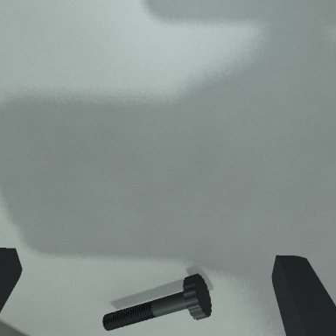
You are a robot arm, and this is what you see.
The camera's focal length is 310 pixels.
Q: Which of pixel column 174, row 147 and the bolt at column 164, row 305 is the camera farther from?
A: The bolt at column 164, row 305
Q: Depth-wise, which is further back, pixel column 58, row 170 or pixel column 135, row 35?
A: Pixel column 58, row 170
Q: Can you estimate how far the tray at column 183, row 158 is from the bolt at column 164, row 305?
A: 5.5 cm
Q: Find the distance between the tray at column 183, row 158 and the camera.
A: 8.9 cm
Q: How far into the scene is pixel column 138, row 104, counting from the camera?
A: 8.2 cm
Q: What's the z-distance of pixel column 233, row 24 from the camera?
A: 7.0 cm
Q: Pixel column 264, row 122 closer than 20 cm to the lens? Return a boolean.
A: True
